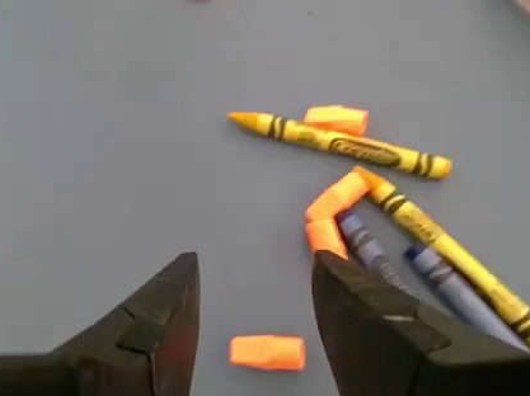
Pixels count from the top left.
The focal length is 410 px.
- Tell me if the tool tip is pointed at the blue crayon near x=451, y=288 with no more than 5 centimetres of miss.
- nope
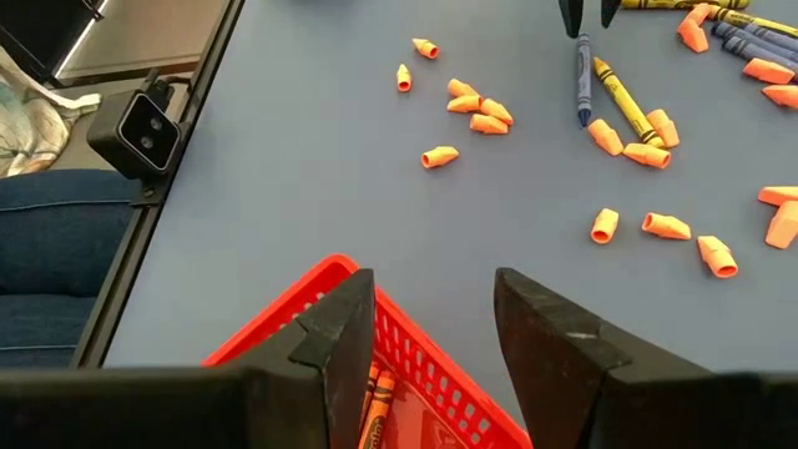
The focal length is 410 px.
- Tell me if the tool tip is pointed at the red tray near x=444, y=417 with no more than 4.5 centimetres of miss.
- nope
